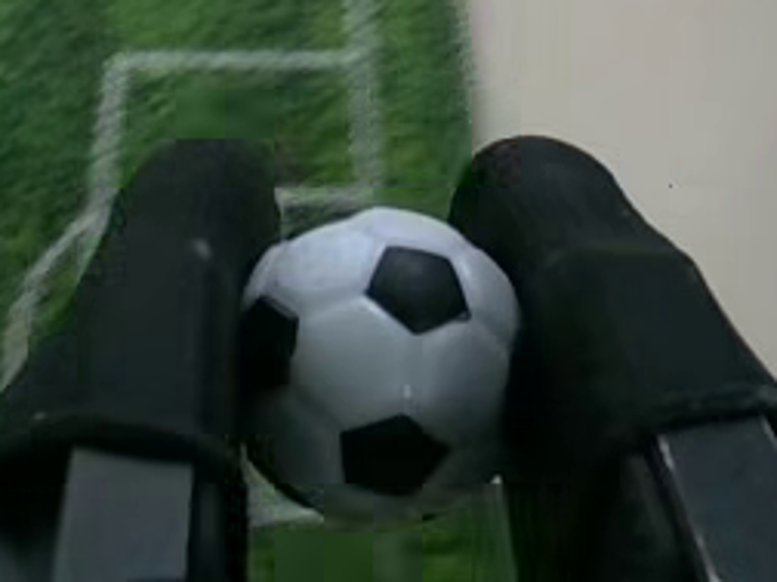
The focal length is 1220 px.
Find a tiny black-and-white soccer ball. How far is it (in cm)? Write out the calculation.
Pixel: (380, 321)
Edges: (363, 515), (389, 211)
Size in pixels = sqrt((389 - 363)^2 + (515 - 211)^2) = 305 px
Physical size: about 2.1 cm
Distance = focal length * physical size / size in pixels = 1220 * 2.1 / 305 = 8.4 cm
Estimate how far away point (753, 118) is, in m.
0.14
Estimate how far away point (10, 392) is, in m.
0.07
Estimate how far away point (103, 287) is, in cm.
7.6
